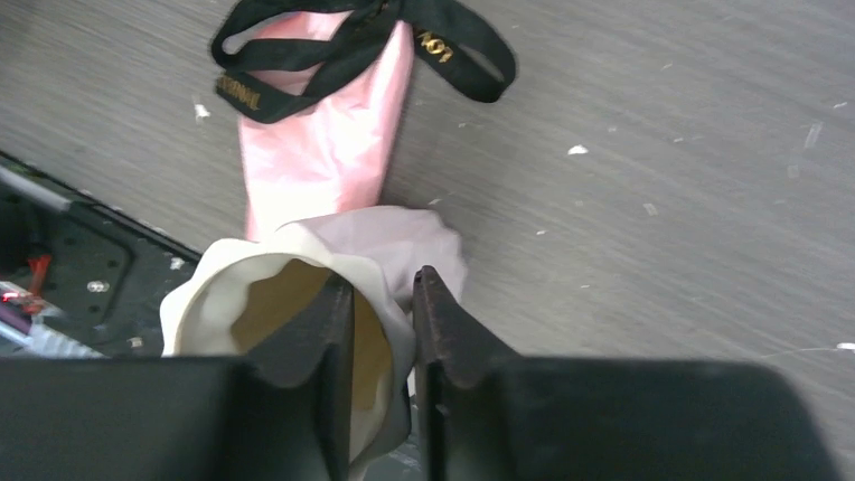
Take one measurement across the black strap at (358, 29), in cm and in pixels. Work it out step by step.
Real size: about 17.1 cm
Opposite edges: (212, 43), (482, 18)
Size in pixels = sqrt((482 - 212)^2 + (43 - 18)^2) = 271 px
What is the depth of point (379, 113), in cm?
29.2
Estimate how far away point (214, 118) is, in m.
0.369
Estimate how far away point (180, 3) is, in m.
0.366
